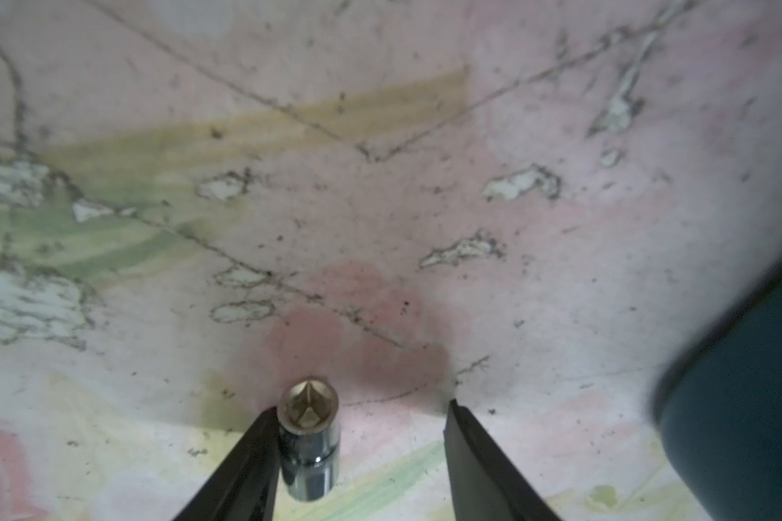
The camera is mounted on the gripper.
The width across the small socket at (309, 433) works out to 1.7cm.
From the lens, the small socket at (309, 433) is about 8.2cm away.
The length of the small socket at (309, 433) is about 3.6cm.
